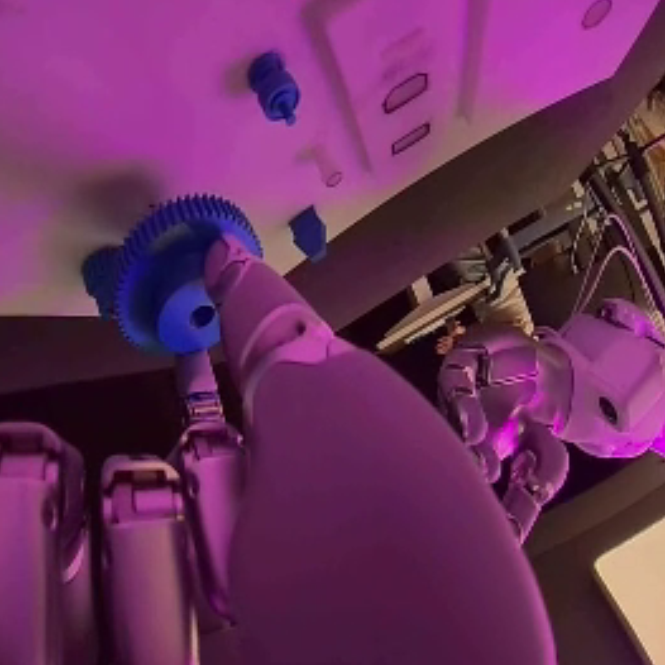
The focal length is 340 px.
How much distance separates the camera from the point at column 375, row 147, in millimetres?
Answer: About 183 mm.
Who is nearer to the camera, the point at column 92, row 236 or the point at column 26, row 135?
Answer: The point at column 26, row 135.
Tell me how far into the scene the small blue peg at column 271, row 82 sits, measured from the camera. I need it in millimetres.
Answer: About 109 mm.
